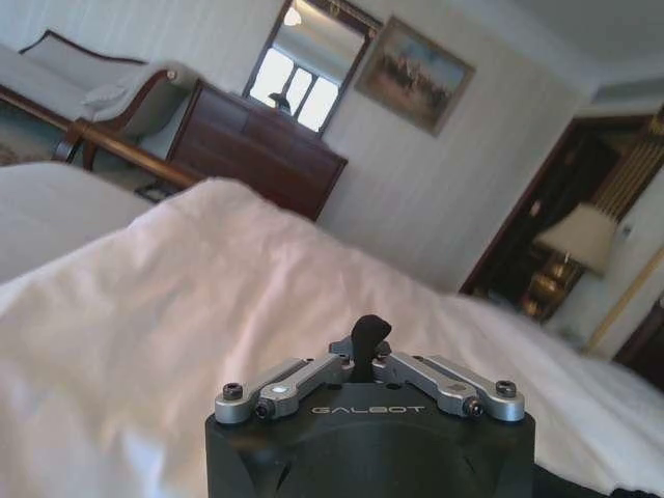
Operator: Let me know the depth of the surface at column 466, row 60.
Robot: Around 319.9 cm.
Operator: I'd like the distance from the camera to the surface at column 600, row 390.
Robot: The depth is 108.6 cm.
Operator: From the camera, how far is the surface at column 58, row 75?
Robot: I'd estimate 283.9 cm.
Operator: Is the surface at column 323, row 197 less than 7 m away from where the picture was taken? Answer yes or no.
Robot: yes
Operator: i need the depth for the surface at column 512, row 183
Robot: Looks like 352.1 cm.
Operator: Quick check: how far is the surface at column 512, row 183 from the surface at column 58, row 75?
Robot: That's roughly 358.4 cm.
